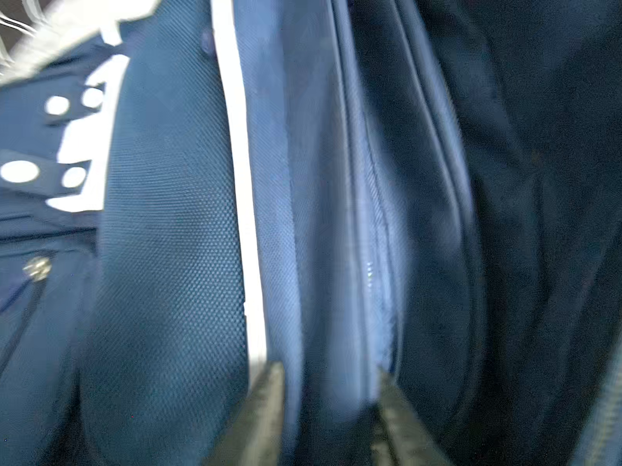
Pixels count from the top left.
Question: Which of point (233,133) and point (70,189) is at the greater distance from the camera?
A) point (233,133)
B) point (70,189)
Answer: B

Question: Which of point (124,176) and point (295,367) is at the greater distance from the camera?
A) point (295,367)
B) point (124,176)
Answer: B

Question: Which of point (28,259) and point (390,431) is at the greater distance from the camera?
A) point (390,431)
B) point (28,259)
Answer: B

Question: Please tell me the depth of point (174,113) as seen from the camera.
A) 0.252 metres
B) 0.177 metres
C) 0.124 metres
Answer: C

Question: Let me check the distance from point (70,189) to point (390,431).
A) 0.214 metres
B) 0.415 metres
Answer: A

